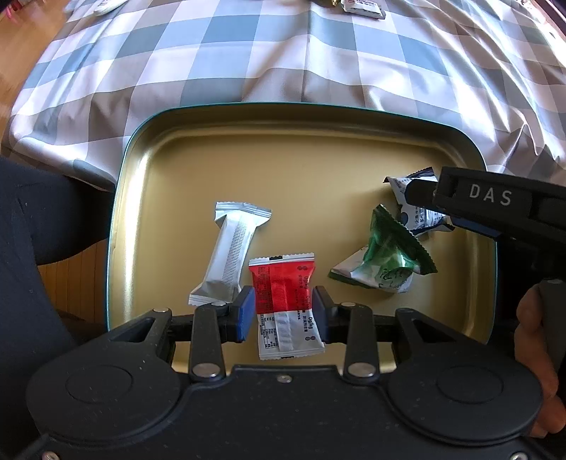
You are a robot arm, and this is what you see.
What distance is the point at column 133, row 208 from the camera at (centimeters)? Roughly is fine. It's 19cm away.
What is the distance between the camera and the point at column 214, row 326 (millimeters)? Approximately 82mm.
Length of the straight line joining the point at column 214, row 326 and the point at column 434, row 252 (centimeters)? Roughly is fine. It comes to 19cm.
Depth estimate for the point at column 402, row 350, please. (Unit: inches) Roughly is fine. 3in, roughly.
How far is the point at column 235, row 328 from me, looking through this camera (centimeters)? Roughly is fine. Maybe 10cm.
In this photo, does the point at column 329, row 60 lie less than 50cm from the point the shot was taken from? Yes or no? yes
